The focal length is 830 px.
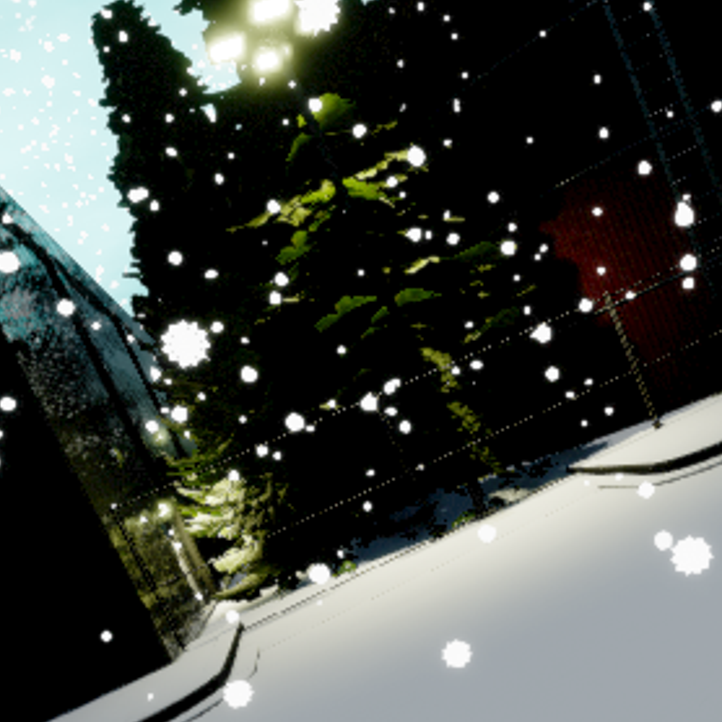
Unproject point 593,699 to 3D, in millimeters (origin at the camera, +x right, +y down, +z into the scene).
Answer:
(1679, 2449, 5513)

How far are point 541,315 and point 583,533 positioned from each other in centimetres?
1114

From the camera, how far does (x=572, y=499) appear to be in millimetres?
14357

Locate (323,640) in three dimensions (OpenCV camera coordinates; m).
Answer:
(-0.56, 4.17, 11.99)

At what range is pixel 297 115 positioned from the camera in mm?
20013

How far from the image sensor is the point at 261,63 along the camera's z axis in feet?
60.1

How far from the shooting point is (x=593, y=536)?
425 inches

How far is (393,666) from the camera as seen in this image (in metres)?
8.87

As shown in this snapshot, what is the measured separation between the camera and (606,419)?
2096cm

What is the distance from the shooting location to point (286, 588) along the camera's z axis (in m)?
18.2

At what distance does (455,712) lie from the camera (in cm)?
654

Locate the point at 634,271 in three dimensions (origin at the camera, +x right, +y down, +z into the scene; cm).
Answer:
(664, -204, 2007)

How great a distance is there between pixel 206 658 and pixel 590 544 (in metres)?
6.77

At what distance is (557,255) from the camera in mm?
21109
